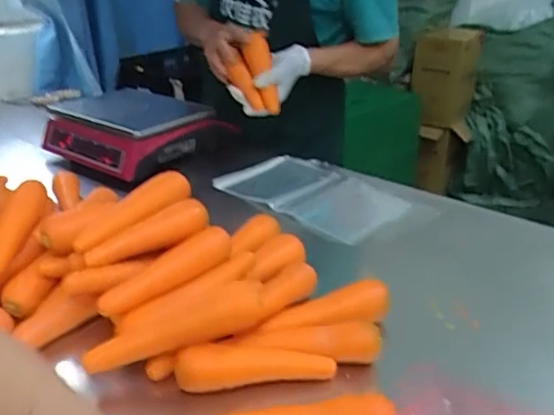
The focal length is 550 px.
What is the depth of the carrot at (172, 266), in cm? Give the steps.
Endpoints: (98, 312), (230, 236)
Real size ~ 19.0 cm
Apparent size = sqrt((230 - 98)**2 + (312 - 236)**2) = 152 px
Depth = focal length * real size / apparent size = 550 * 19.0 / 152 = 68.8 cm
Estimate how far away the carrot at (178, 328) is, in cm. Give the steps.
Endpoints: (83, 365), (261, 297)
Real size ~ 20.7 cm
Apparent size = sqrt((261 - 83)**2 + (365 - 297)**2) = 191 px
Depth = focal length * real size / apparent size = 550 * 20.7 / 191 = 59.6 cm
